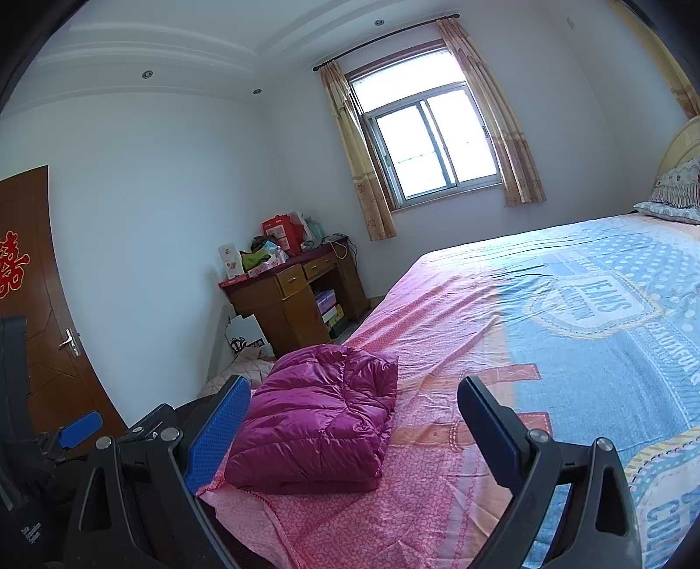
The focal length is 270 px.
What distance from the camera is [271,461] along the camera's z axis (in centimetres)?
25.9

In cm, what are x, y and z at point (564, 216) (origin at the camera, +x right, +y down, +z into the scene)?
(161.3, -63.2, 148.5)

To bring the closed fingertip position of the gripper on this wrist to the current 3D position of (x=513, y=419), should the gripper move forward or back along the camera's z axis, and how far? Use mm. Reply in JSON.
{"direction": "back", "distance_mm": 57}

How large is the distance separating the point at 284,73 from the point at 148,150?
1564mm

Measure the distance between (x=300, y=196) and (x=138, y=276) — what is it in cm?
170.4

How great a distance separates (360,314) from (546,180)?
195.0 centimetres

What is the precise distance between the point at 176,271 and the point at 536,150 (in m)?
2.735

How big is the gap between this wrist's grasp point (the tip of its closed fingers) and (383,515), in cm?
14.2

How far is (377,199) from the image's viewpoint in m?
2.096

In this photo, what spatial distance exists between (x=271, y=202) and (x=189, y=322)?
1.382 metres

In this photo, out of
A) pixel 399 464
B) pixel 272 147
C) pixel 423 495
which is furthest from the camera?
pixel 272 147

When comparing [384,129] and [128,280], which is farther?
[384,129]

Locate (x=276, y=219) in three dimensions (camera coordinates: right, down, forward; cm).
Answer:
(-62.3, -69.2, 217.3)

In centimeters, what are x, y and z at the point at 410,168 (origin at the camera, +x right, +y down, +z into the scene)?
(52.5, -114.2, 209.5)

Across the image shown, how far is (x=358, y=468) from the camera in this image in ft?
0.729

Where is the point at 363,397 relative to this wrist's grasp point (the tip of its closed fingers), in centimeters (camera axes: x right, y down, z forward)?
(1.7, 8.9, 20.9)

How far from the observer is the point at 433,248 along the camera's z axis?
2.103 m

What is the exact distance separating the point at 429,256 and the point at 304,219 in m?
1.524

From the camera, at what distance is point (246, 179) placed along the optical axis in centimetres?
215.2

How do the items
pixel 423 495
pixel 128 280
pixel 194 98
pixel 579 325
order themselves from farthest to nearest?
pixel 194 98 → pixel 128 280 → pixel 579 325 → pixel 423 495

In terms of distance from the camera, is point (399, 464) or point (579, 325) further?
point (579, 325)

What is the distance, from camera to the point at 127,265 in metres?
1.250

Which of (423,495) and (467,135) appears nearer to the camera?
(423,495)

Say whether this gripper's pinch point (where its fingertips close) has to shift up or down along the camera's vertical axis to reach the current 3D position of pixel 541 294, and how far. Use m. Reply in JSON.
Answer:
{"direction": "up", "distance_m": 0.050}

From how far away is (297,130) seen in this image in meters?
2.294

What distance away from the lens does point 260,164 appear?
231.1cm

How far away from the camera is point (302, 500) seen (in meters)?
0.203
